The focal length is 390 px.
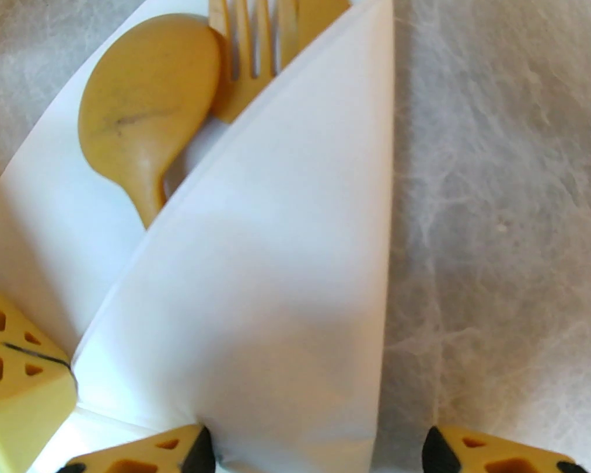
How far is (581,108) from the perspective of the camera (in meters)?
0.08

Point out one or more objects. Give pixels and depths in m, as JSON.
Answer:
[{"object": "tan spoon", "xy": [150, 101], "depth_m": 0.076}, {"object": "fork", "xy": [243, 92], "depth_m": 0.082}, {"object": "white paper napkin", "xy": [261, 293], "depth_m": 0.081}]

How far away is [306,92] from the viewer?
7.5 cm

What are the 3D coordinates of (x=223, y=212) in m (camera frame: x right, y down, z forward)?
(-0.015, -0.005, 0.080)

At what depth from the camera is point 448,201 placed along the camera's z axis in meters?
0.09

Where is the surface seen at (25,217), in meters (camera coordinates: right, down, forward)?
(-0.082, -0.006, 0.097)

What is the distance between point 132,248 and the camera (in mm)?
93

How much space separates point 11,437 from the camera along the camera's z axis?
0.211ft

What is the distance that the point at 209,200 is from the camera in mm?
80

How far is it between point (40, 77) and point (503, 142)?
133 mm

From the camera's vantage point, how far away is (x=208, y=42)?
0.08 metres

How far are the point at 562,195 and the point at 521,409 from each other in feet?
0.20

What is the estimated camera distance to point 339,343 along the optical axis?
8.1 cm

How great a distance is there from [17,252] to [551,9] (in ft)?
0.57
